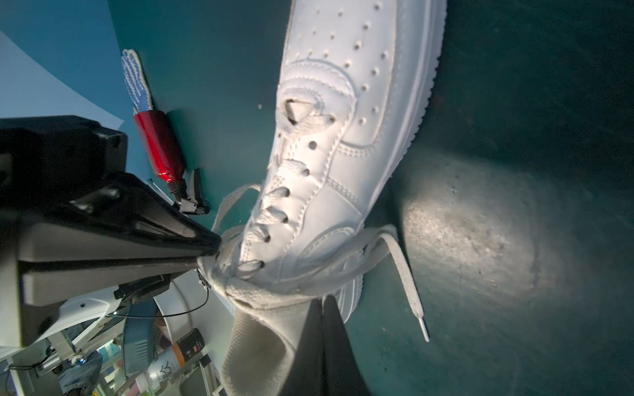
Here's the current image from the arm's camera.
Of the spot at 200,46 and the spot at 242,363, the more remote from the camera is the spot at 200,46.
The actual distance between the spot at 242,363 and the spot at 325,208 is close to 122 mm.
Looking through the camera, the spot at 566,252 is about 110 mm away.
